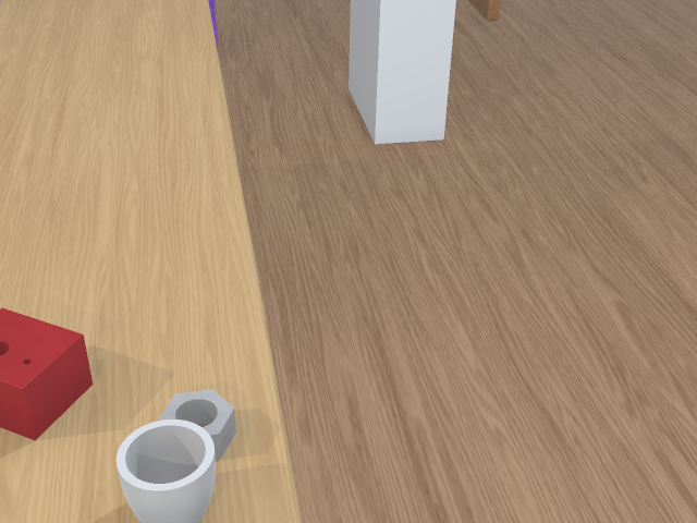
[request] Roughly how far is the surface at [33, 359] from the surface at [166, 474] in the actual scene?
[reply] 0.110 m
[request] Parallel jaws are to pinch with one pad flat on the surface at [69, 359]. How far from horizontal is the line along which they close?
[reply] 0 degrees
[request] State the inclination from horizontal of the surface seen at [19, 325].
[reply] 0 degrees
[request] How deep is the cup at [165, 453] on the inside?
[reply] 0.036 m
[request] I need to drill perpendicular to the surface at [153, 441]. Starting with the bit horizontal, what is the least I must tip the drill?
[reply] 2 degrees
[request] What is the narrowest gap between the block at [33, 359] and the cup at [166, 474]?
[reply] 0.079 m
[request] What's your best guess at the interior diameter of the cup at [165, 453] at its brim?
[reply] 0.041 m
